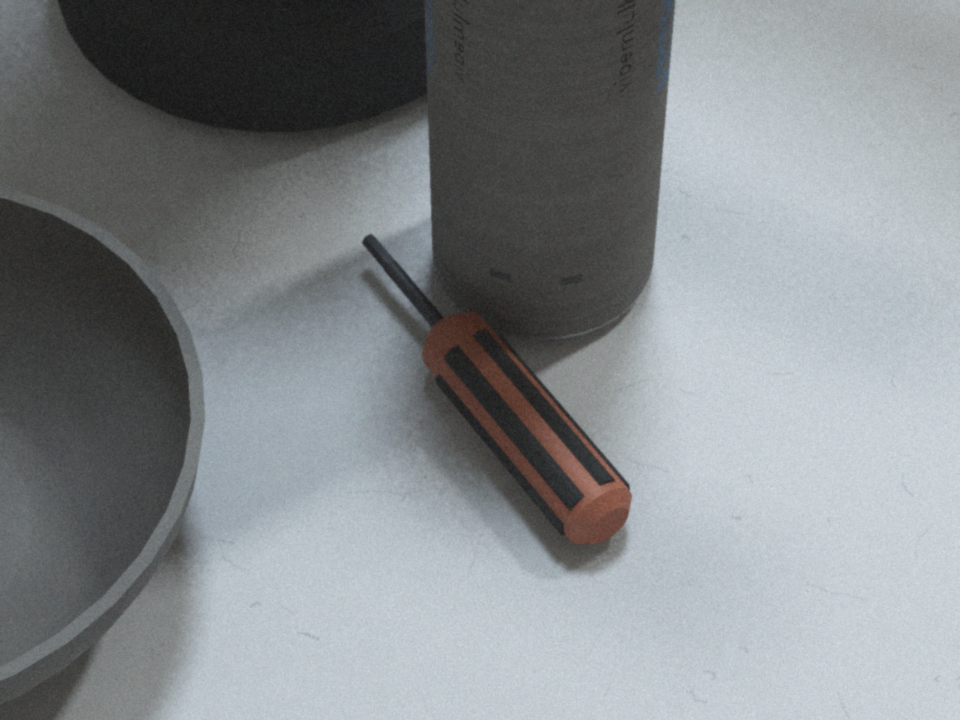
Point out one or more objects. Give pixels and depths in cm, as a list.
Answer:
- screwdriver (518, 418): 54.0 cm

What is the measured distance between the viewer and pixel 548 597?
53.2 cm

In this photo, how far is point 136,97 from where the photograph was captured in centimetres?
61.5

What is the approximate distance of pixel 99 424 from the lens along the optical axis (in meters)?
0.546

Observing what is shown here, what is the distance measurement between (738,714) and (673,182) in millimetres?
149

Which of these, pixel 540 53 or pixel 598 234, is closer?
pixel 540 53

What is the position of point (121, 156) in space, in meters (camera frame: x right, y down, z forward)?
(-0.089, -0.051, 0.609)

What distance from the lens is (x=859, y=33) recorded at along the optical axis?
2.080ft

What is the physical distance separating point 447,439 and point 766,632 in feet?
0.282

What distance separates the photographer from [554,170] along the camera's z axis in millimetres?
522

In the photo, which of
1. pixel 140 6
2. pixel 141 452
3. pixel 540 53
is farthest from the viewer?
pixel 140 6

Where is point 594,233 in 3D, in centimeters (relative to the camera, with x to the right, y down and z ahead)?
(2.5, -2.8, 54.2)

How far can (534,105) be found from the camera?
506 millimetres

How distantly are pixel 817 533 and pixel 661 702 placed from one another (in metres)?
0.056

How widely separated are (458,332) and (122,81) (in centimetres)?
12.3

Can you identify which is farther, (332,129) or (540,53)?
(332,129)

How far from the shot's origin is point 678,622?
52.8cm

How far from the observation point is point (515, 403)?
1.777 ft
